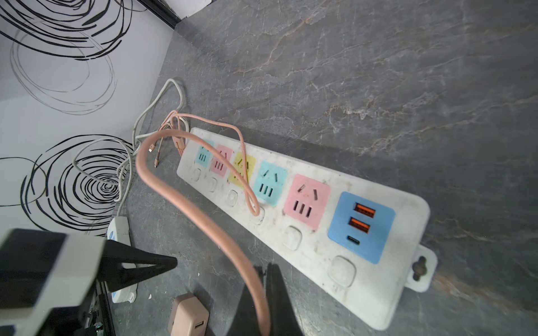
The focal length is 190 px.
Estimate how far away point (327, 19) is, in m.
0.217
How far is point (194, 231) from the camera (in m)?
0.292
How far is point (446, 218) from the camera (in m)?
0.122
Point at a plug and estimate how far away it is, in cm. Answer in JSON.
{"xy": [188, 318], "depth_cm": 22.1}
